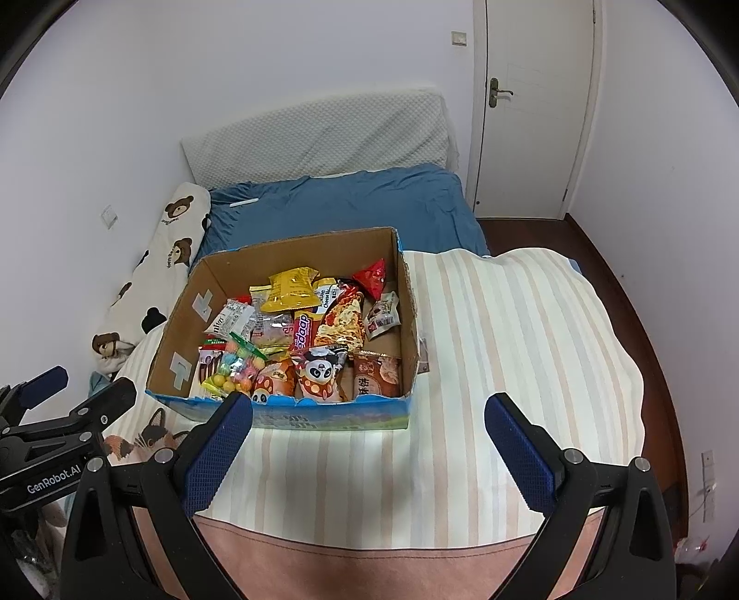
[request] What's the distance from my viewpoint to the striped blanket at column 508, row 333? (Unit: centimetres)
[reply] 36.1 centimetres or so.
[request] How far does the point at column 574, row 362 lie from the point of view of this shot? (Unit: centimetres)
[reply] It's about 31.6 centimetres away.
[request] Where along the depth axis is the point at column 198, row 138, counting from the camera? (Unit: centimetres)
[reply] Roughly 120.7 centimetres from the viewpoint.
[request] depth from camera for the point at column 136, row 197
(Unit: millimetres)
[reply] About 944 millimetres from the camera.
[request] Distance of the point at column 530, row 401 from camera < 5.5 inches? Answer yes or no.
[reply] No.
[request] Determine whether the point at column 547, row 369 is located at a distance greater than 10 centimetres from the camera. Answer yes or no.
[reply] Yes.
